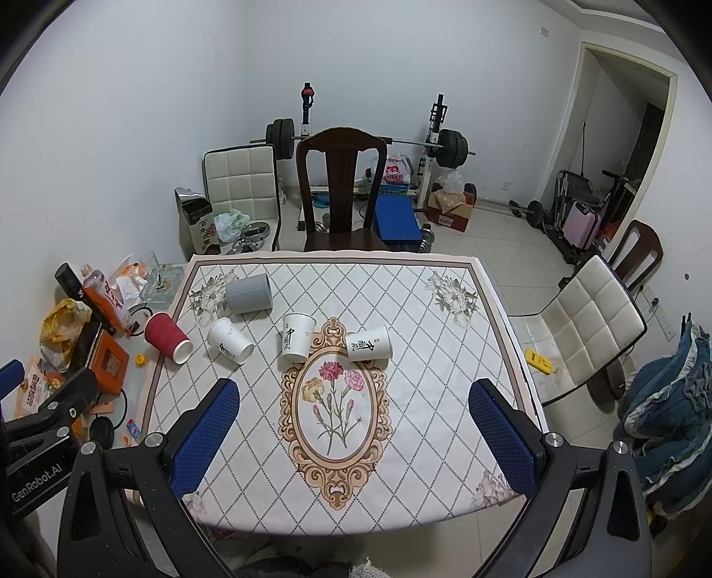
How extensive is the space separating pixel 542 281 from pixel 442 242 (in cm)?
94.7

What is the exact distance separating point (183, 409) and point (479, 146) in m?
2.785

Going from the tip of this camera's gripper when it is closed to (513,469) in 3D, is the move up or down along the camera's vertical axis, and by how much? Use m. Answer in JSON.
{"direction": "down", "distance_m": 0.020}

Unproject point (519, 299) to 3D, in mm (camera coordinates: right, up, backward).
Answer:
(1217, 23, -1749)

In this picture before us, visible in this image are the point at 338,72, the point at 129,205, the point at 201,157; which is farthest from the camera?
the point at 338,72

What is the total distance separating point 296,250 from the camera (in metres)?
1.884

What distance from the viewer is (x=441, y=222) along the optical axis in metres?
2.215

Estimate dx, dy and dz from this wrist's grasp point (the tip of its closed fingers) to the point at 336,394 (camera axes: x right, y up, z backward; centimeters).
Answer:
(-3.6, -14.8, -39.8)

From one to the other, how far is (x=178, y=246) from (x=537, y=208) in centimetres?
318.6

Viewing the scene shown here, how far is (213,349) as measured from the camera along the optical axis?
56.9 cm

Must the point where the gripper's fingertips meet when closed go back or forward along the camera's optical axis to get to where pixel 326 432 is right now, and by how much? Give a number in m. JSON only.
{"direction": "forward", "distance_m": 0.346}

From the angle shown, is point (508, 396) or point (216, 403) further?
point (508, 396)

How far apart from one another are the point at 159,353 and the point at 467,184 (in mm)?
2641

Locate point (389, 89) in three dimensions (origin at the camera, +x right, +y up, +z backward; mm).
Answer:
(284, 1679, -1679)

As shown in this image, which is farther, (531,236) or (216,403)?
(531,236)

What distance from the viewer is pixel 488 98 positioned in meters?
1.691

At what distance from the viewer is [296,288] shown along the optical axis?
70.0 centimetres

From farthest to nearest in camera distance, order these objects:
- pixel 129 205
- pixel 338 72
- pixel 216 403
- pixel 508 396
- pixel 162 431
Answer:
pixel 338 72 > pixel 129 205 > pixel 508 396 > pixel 162 431 > pixel 216 403

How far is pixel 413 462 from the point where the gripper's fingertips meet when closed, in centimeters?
42.4

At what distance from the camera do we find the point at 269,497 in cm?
38.2

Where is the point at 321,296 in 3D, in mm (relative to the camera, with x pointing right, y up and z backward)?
(-82, 14, -688)

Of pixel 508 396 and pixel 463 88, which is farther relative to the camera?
pixel 463 88

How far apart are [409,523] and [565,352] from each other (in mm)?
1002

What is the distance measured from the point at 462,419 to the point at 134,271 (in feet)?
3.156

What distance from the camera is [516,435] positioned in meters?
0.072

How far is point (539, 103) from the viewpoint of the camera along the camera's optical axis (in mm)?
1644

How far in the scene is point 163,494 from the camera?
4.5 centimetres
